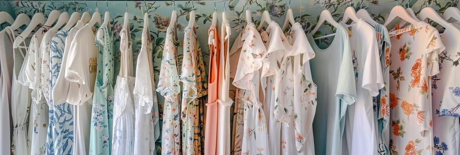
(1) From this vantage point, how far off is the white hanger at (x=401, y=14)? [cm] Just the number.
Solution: 125
